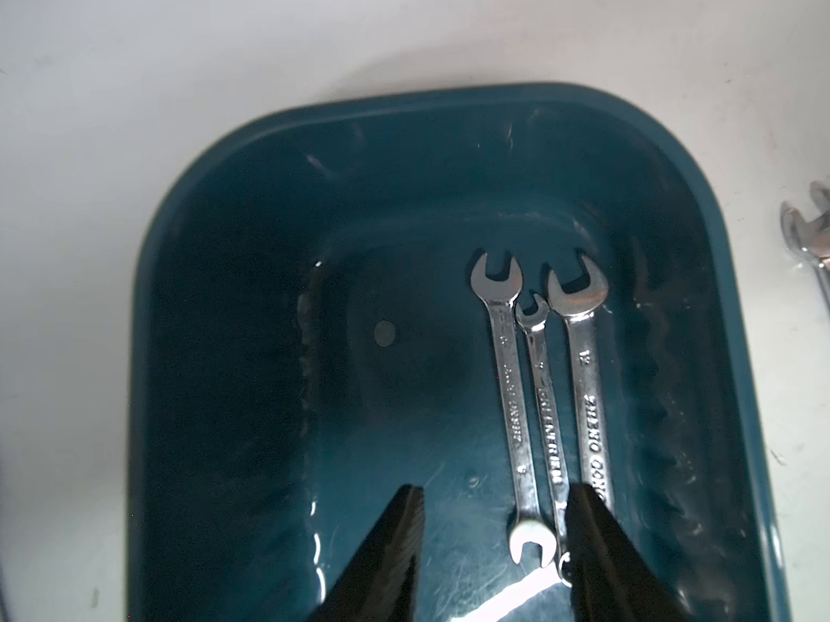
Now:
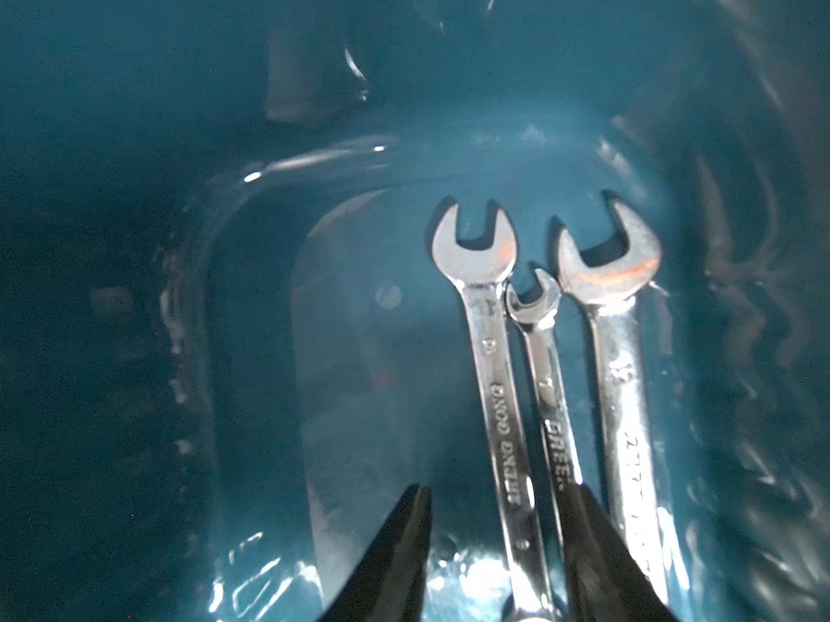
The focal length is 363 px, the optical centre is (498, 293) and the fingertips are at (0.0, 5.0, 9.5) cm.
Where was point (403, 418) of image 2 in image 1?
[446, 387]
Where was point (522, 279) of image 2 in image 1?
[525, 300]
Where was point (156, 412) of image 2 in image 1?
[290, 379]
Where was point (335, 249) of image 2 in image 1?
[405, 278]
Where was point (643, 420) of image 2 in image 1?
[598, 388]
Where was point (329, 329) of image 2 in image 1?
[400, 329]
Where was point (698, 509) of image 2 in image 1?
[629, 444]
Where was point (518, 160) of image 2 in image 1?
[523, 227]
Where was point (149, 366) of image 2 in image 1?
[287, 347]
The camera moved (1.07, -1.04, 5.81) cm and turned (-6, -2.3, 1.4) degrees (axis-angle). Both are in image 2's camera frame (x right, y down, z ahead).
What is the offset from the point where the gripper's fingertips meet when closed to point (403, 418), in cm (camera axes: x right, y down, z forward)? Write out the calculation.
Match in image 1: (446, 387)
Lens distortion: small
Without the rotation = (446, 387) rotated by (6, 2.3, -1.4) degrees = (464, 348)
Disparity in y = 348 - 418 = -70 px
Pixels from centre = 348 - 293 = 55 px
Depth = (focal length · move down - pixels from centre · move ahead) / disparity = (363 · (-1.04) - 55 · 5.81) / (-70) = (-377.52 - 319.55) / (-70) = -697.07 / (-70) = 10.0 cm
Right of the camera ≈ -2.6 cm
Down from the camera ≈ 3.2 cm
From the fingertips = (right, down, depth) - fingertips = (-2.6, 3.2, 10.0) - (0.0, 5.0, 9.5) = (-2.6, -1.8, 0.5) cm
Between the fingers? maybe
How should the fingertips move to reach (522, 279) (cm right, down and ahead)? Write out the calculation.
Match in image 1: (525, 300)
Lens distortion: small, but non-square pixels can throw off triangulation
Depth ≈ 9.8 cm
Right of the camera = (x - centre x) · depth / focal length = (522 - 498) · 9.8 / 363 = 0.6 cm
Down from the camera = (y - centre y) · depth / focal length = (279 - 293) · 9.8 / 363 = -0.4 cm
From the fingertips = (right, down, depth) - fingertips = (0.6, -0.4, 9.8) - (0.0, 5.0, 9.5) = (0.6, -5.4, 0.3) cm
Between the fingers? no
